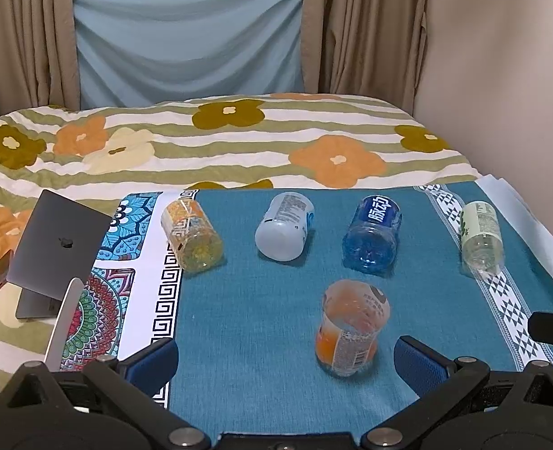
In this image, the depth of the patterned mat @ (104, 307) is roughly 358 millimetres.
As the crow flies, the grey laptop @ (56, 248) to the phone @ (0, 272) is 230 millimetres.
The grey laptop @ (56, 248) has a depth from the camera of 603 millimetres.
Ranking the flowered bedspread @ (248, 140) and the surface at (342, 333) by depth, the farther comes out as the flowered bedspread @ (248, 140).
Seen from the camera, the teal cloth @ (257, 311) lies at a depth of 363 millimetres.
The direct distance between the surface at (158, 360) and the wall @ (541, 86) works out to 1176 millimetres.
Of the wall @ (541, 86) and the surface at (401, 25), the more remote from the camera is the surface at (401, 25).
The depth of the phone @ (0, 272) is 621 millimetres.
